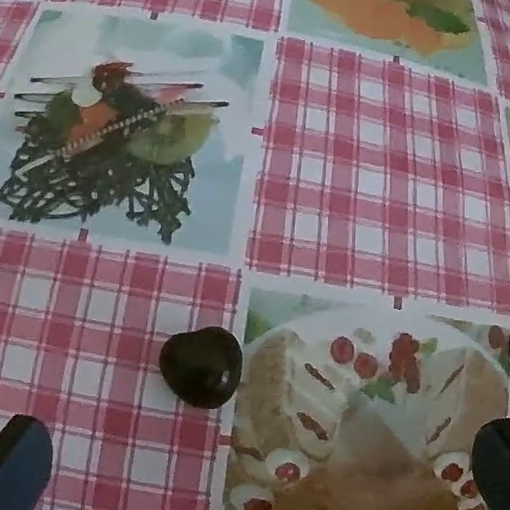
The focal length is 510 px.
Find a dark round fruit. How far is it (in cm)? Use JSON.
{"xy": [200, 365], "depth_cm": 15.7}
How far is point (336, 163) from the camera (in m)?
0.21
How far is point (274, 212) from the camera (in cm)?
19.8
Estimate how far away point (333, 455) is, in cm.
17.2
